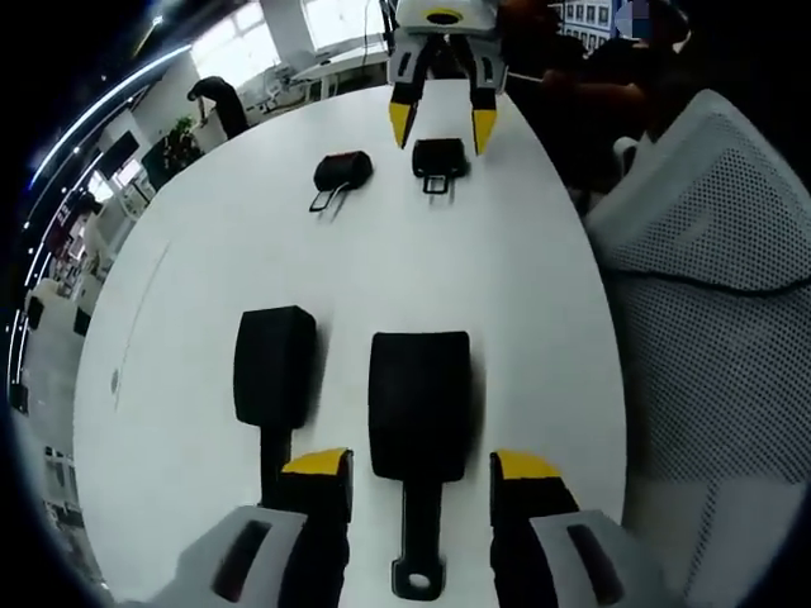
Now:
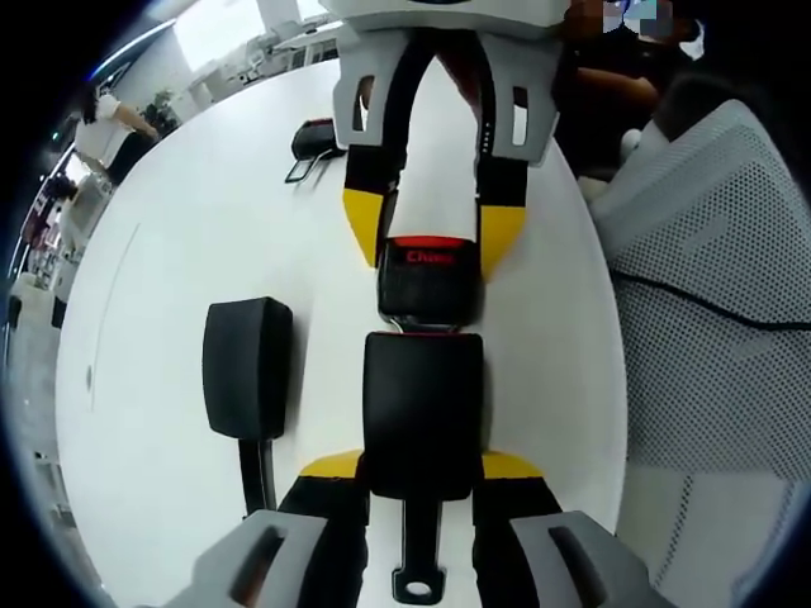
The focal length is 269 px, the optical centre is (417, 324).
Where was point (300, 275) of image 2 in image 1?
[323, 290]
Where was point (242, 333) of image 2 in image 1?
[271, 336]
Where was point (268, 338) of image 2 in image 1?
[293, 340]
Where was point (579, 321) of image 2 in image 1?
[574, 323]
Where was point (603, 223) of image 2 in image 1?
[598, 229]
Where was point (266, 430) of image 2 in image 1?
[287, 419]
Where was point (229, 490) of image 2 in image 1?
[248, 481]
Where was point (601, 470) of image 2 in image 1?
[603, 465]
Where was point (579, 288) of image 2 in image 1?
[574, 293]
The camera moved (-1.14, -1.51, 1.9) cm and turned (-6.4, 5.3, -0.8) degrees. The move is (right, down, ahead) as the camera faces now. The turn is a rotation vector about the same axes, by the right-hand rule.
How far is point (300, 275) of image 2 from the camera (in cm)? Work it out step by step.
In image 1: (323, 290)
Lens distortion: too large to triangulate
Depth by eye ≈ 16.0 cm
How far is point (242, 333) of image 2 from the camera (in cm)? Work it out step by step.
In image 1: (271, 336)
Lens distortion: too large to triangulate
Depth by eye ≈ 11.7 cm
